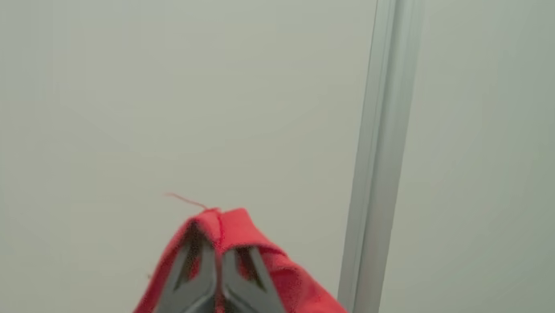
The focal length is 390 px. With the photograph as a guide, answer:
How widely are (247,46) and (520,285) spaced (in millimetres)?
602

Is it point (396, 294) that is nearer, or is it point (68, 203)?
point (68, 203)

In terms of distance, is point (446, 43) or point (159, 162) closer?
point (159, 162)

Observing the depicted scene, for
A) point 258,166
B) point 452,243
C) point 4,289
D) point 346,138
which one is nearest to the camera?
point 4,289

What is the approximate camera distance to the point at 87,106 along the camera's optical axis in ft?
1.300

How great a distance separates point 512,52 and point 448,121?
0.148 m

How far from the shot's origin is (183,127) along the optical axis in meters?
0.445

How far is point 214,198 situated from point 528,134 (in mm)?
502

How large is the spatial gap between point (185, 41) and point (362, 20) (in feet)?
0.766

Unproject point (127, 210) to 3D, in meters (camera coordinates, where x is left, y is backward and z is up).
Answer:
(0.167, -0.420, -0.059)

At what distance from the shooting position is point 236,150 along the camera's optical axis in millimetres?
475

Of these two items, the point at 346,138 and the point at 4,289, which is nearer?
the point at 4,289

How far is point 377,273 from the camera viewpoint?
1.882 ft

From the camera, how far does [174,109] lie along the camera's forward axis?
0.439 m

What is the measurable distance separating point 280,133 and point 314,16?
14.8 cm

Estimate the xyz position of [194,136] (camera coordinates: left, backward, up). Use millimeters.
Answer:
(95, -451, 23)

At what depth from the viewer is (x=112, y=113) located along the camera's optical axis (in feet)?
1.339

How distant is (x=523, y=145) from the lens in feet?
2.140

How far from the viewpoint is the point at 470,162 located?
62.2cm

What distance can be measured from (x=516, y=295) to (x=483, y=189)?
0.212 m

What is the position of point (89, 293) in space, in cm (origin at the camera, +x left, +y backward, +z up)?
(20.7, -40.1, -15.1)

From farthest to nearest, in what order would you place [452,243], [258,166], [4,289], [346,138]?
1. [452,243]
2. [346,138]
3. [258,166]
4. [4,289]

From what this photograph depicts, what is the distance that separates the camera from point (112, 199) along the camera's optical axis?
412mm
